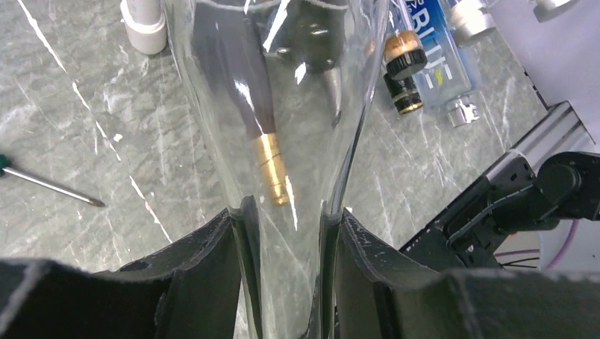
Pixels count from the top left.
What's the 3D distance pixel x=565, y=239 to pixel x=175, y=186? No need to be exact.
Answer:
They're about 56 centimetres apart.
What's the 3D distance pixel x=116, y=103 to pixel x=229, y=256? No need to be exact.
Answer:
They're about 27 centimetres apart.
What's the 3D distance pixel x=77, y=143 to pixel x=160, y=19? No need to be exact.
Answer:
They're about 13 centimetres apart.
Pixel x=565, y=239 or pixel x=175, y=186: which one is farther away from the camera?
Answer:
Farther: pixel x=565, y=239
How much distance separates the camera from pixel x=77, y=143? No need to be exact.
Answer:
The depth is 28 centimetres.
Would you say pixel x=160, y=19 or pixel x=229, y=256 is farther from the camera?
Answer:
It's pixel x=160, y=19.
